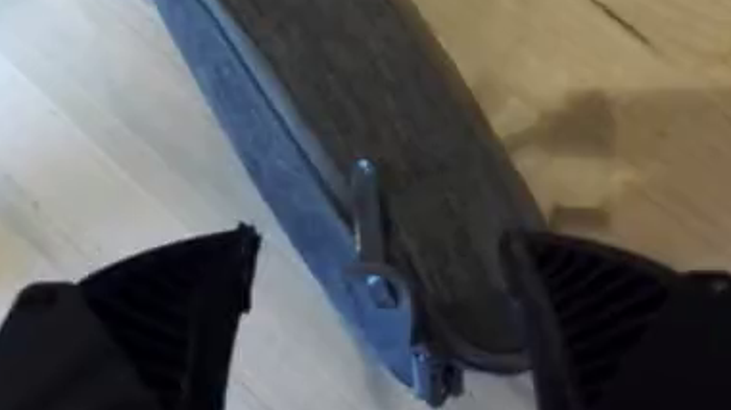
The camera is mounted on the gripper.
Could you check if point x=248, y=89 is closer to the camera than 0.11 meters?
a. No
b. Yes

a.

distance from camera to point x=325, y=299?
a. 0.22 meters
b. 0.31 meters

b.

How far into the scene is point x=369, y=397, counting from the camera?
a. 0.07 meters
b. 0.30 meters
c. 0.15 meters

b.

Report the depth value at point x=334, y=194.
a. 0.20 meters
b. 0.14 meters

a.

Tell me the distance from the viewpoint to point x=457, y=340.
a. 0.37 meters
b. 0.21 meters

b.

How far from the camera would you say point x=16, y=219 is?
a. 0.10 meters
b. 0.35 meters
c. 0.19 meters

b.

